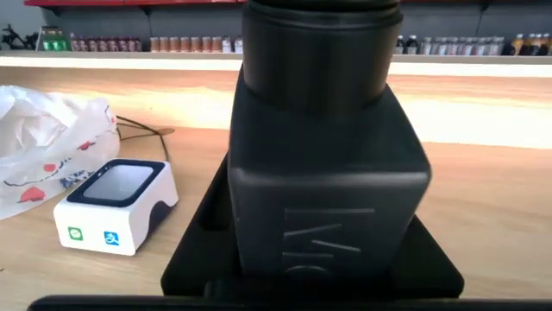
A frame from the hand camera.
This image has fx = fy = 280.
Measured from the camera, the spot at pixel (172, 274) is 6.7 centimeters away.
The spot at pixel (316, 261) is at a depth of 6.5 centimeters.
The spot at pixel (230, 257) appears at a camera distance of 7.1 centimeters.
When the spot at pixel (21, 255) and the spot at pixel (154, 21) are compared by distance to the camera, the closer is the spot at pixel (21, 255).
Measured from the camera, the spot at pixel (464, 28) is 149.0 centimeters away.
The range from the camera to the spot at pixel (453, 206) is 38.1 centimeters.
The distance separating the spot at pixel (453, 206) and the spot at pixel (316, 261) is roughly 39.3 centimeters.
